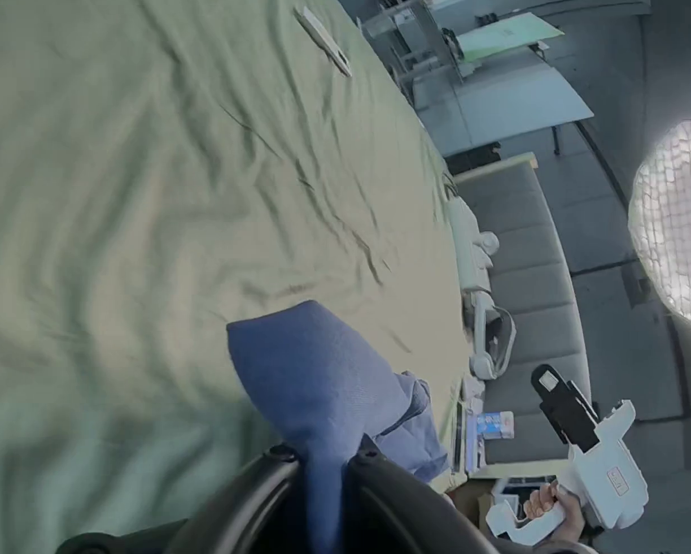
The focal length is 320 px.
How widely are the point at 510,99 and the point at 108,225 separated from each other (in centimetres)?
368.2

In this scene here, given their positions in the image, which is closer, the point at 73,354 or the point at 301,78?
the point at 73,354

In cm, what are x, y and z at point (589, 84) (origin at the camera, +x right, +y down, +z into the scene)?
(522.1, -423.5, 479.4)

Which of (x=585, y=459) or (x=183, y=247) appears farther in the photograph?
(x=585, y=459)

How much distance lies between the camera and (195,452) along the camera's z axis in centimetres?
17.9

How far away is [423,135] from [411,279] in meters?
0.733

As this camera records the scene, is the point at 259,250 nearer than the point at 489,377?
Yes

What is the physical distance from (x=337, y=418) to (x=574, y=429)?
0.360 metres

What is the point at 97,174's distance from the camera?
163 millimetres

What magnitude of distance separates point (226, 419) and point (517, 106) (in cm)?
354.7

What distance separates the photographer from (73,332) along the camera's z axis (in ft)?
0.442

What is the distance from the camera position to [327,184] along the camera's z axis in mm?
413

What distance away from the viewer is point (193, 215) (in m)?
0.228

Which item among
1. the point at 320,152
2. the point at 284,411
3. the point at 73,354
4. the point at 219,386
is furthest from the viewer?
the point at 320,152

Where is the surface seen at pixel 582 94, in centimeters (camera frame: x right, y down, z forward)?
(519.9, -411.9, 508.1)

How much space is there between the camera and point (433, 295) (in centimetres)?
68.9

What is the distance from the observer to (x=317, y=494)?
79 millimetres

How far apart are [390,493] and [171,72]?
1.094ft

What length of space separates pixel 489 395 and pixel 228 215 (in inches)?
37.90

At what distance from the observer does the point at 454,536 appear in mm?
50

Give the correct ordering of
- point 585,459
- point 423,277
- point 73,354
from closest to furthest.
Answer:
point 73,354
point 585,459
point 423,277

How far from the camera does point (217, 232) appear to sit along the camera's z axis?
244 millimetres

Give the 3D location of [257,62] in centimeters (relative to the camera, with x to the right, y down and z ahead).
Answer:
(-10.9, -27.3, 34.0)
